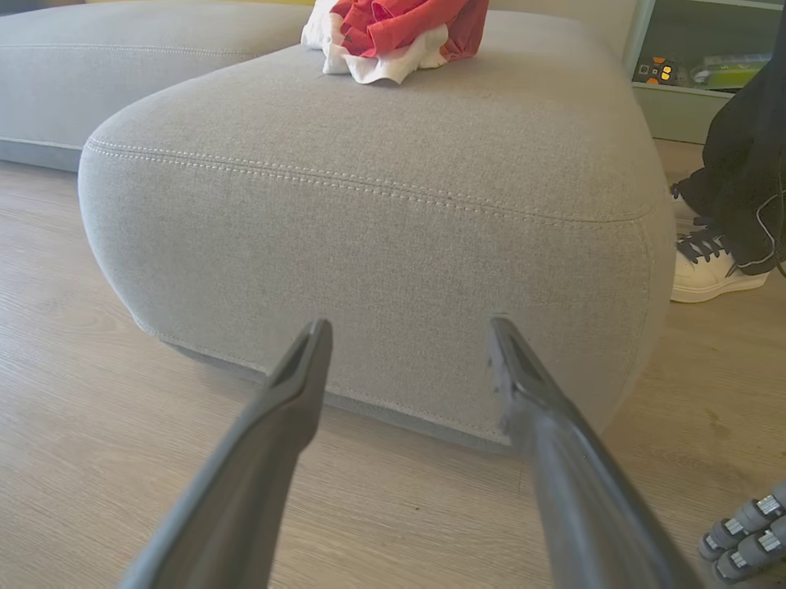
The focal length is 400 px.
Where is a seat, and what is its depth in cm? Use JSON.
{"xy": [390, 205], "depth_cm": 28.5}
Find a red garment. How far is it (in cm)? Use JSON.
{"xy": [390, 33], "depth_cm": 34.7}
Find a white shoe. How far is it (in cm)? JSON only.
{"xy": [710, 274], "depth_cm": 71.3}
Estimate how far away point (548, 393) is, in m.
0.08
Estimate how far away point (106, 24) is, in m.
0.77
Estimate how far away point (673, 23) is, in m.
1.24
